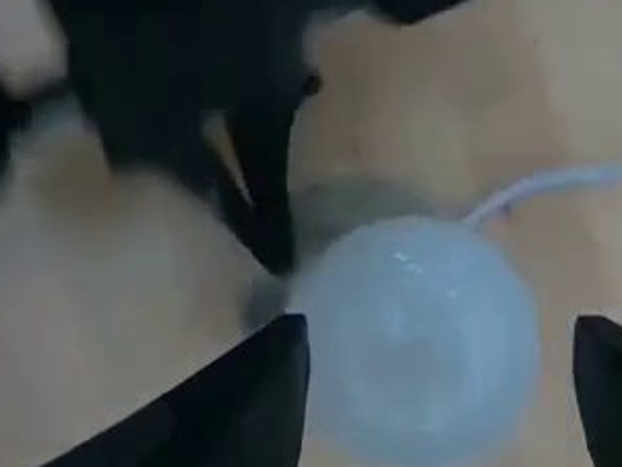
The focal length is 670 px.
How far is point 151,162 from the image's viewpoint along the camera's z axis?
0.20 metres

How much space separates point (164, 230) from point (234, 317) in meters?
0.04

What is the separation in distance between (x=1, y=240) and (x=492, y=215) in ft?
0.66

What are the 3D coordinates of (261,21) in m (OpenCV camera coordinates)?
(-0.011, -0.047, 0.148)

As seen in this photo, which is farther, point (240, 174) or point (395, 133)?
point (395, 133)

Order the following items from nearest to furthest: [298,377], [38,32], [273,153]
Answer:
1. [298,377]
2. [273,153]
3. [38,32]

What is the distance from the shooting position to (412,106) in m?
0.28

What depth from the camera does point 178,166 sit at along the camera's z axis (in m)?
0.21

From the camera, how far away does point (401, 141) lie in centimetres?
28.0

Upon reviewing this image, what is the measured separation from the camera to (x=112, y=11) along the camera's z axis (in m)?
0.15

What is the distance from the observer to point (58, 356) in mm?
277

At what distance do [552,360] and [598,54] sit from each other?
0.443 feet

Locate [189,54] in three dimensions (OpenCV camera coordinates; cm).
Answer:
(-2.7, -4.0, 15.2)

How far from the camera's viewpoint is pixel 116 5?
0.15m

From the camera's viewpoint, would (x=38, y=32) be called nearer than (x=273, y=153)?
No

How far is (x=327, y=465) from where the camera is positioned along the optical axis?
280 millimetres

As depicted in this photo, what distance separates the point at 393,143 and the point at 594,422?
0.651 ft

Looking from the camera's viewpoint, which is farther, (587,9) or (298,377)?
(587,9)

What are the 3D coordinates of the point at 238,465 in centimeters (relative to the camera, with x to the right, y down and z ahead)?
(-0.7, 2.4, 7.1)

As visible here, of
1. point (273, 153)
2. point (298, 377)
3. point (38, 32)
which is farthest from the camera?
point (38, 32)

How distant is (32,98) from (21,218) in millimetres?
83

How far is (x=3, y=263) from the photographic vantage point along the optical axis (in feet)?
0.91
